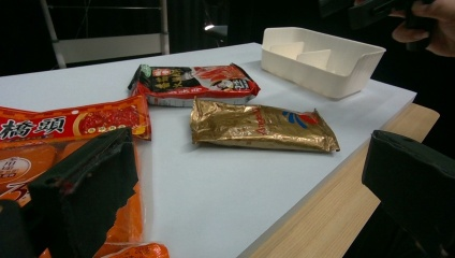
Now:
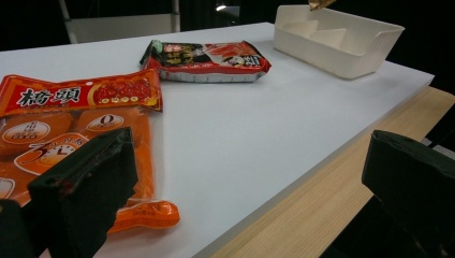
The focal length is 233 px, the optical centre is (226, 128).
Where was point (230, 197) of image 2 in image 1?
[222, 232]
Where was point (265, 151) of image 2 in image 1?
[257, 178]
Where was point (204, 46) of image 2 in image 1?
[193, 70]
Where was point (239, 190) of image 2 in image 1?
[232, 224]
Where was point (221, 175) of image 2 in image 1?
[213, 208]
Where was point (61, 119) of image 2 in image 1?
[44, 154]
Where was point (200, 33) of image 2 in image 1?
[189, 55]
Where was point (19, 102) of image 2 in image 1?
[0, 135]
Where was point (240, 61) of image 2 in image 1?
[229, 85]
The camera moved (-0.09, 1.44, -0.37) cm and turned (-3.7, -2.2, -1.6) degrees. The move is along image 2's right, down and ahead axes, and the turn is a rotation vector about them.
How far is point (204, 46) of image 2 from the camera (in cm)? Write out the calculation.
Match in image 1: (193, 70)
Lens distortion: small
With the camera's turn undone = (193, 70) rotated by (3.7, 2.2, 1.6) degrees = (203, 53)
Parallax in y = 53 - 46 = 7 px, too small to triangulate
Depth ≈ 44.9 cm
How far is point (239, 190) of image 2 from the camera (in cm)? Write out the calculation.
Match in image 1: (232, 224)
Lens distortion: small
With the camera's turn undone = (232, 224) rotated by (3.7, 2.2, 1.6) degrees = (238, 207)
Parallax in y = 207 - 190 = 17 px
Pixels from centre = 207 - 128 = 79 px
Depth = (focal length · move down - pixels from centre · move ahead) / parallax = (233 · 1.44 - 79 · (-0.37)) / 17 = (335.52 - (-29.23)) / 17 = 364.75 / 17 = 21.5 cm
